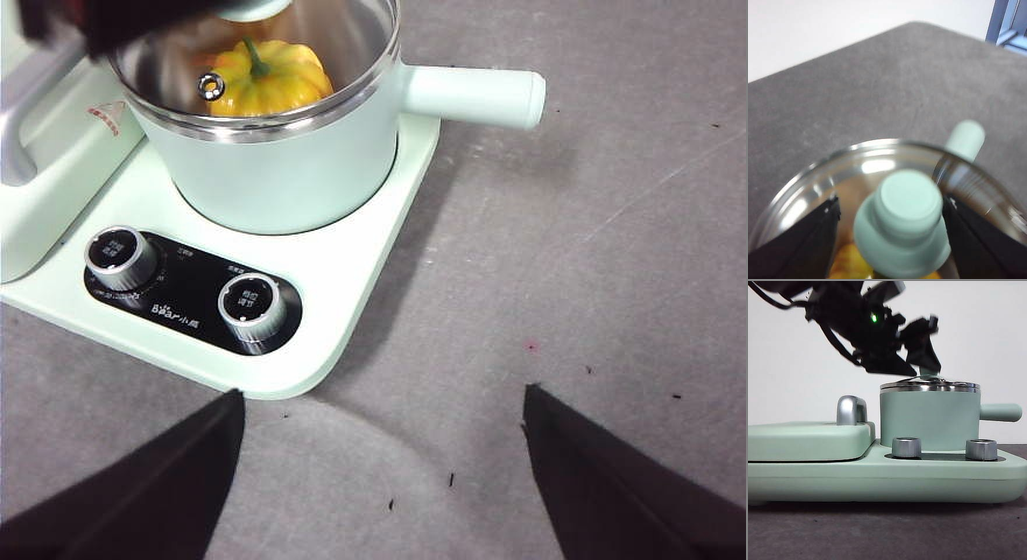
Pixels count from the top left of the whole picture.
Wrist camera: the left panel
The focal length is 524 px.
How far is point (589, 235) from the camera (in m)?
0.38
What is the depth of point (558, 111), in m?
0.45
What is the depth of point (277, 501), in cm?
30.0
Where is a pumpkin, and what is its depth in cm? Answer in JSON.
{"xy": [267, 78], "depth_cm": 31.6}
